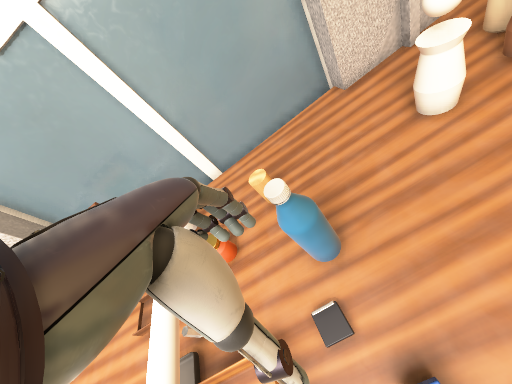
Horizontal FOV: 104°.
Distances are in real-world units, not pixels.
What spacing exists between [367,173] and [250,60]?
466mm

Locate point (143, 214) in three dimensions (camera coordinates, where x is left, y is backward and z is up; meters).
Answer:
(0.043, -0.076, -0.009)

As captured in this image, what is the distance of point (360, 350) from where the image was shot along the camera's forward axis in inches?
11.69

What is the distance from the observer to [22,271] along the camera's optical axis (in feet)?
0.142

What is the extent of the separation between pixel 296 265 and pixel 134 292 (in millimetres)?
398

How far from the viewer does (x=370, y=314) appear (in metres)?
0.313

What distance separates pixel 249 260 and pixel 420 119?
0.508 meters

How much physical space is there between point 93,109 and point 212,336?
0.708 metres

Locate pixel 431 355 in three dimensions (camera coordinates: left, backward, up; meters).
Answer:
(-0.227, -0.258, -0.212)

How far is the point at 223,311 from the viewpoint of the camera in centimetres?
8.4

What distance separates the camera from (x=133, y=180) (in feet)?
2.376

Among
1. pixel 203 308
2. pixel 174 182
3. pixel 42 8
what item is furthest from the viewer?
pixel 42 8

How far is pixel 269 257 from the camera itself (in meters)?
0.464

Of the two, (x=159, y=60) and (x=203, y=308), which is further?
(x=159, y=60)

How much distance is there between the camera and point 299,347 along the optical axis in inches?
13.37

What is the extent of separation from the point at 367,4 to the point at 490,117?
401 millimetres

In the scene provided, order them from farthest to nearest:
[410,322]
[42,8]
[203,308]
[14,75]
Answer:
[14,75] → [42,8] → [410,322] → [203,308]

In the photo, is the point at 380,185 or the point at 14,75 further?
the point at 14,75

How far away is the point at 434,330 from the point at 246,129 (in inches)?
26.71

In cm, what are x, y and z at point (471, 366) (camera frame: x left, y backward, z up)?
(-25.7, -23.8, -20.8)

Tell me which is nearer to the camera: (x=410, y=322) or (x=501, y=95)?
(x=410, y=322)

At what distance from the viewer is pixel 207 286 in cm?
8.0

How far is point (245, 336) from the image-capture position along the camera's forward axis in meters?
0.092
